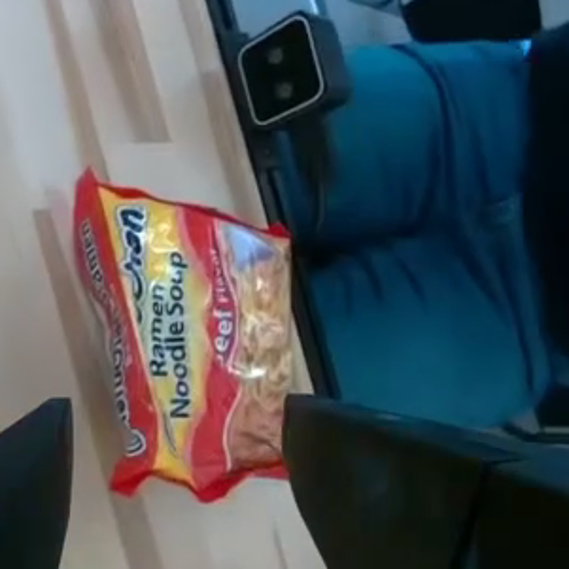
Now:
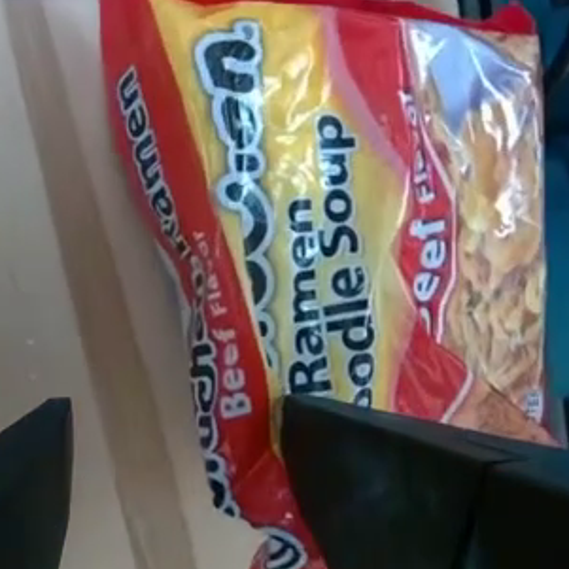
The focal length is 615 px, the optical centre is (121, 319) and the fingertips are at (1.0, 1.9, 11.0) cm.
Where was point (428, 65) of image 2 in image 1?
[228, 240]
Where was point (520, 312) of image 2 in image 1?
[277, 373]
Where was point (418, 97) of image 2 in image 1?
[222, 253]
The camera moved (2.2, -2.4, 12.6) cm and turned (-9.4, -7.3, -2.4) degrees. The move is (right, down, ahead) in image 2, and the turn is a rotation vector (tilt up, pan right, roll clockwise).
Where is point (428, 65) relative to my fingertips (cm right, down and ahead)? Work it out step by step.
In image 1: (228, 240)
Lens distortion: small
With the camera's turn undone = (228, 240) rotated by (9.4, 7.3, 2.4) degrees = (322, 136)
Shift in x = 322 − 428 = -106 px
Pixels from centre = 322 − 121 = 201 px
Depth = (focal length × move right − pixels from centre × move ahead) ÷ shift = (615 × 2.2 − 201 × 12.6) ÷ (-106) = (1353 − 2532.6) ÷ (-106) = -1179.6 ÷ (-106) = 11.1 cm
Right of the camera = (x − centre x) × depth ÷ focal length = (428 − 121) × 11.1 ÷ 615 = 5.5 cm
Down from the camera = (y − centre y) × depth ÷ focal length = (65 − 319) × 11.1 ÷ 615 = -4.6 cm
Offset = (right, down, depth) − fingertips = (5.5, -4.6, 11.1) − (1.0, 1.9, 11.0) = (4.5, -6.5, 0.1) cm
Is that point where the fingertips would close? no
